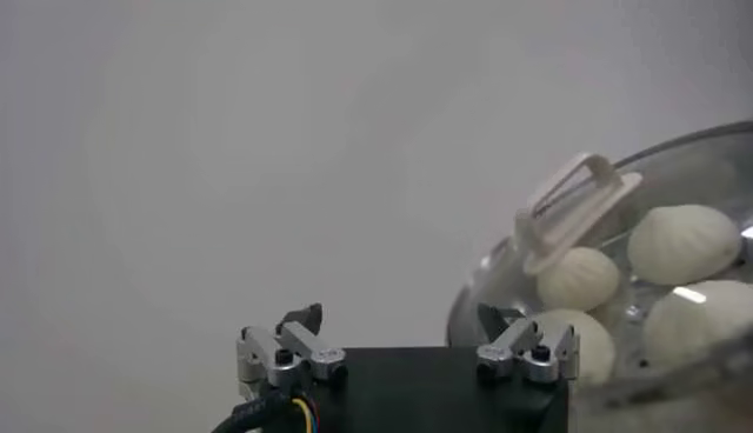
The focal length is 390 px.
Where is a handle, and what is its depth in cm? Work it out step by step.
Location: (547, 242)
Endpoints: (523, 248), (612, 164)
Apparent span = sqrt((612 - 523)**2 + (248 - 164)**2) = 122 px
Physical span ~ 9.4 cm
Distance = focal length * physical span / apparent span = 390 * 9.4 / 122 = 30.0 cm
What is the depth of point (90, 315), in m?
0.529
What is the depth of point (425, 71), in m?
0.618
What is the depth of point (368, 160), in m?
0.600
